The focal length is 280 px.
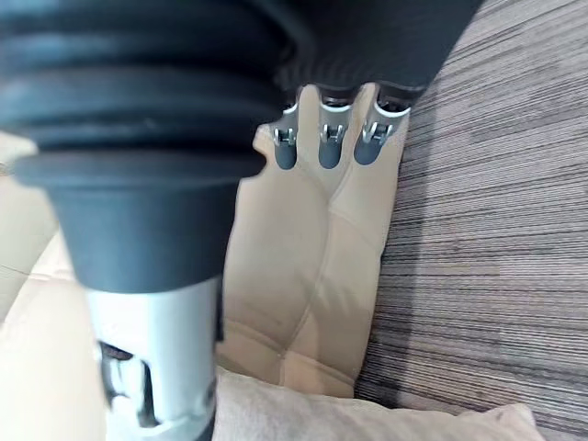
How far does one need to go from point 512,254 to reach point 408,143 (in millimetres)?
385

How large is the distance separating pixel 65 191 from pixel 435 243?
1.866ft

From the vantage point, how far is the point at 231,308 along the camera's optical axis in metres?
0.316

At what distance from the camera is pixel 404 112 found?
0.134m

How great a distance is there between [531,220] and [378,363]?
0.339 m

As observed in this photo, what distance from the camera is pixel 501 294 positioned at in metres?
0.407

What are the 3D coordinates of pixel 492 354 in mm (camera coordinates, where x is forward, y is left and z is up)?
(378, -284, -170)

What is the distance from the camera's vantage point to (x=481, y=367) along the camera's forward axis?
380 mm

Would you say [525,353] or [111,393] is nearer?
[111,393]

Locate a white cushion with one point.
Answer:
[368, 419]

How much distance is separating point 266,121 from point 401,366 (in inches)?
19.89

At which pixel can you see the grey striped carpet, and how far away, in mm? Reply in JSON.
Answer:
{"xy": [496, 231], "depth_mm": 457}

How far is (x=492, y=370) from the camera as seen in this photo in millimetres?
369

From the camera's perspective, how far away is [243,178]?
0.068m

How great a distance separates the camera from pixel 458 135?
61.4 cm

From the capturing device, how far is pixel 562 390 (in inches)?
12.31

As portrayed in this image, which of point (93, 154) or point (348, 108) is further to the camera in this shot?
point (348, 108)

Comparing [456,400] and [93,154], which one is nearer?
[93,154]

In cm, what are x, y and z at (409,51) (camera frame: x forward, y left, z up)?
(6.8, -3.0, 4.5)

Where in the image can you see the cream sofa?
(304, 266)
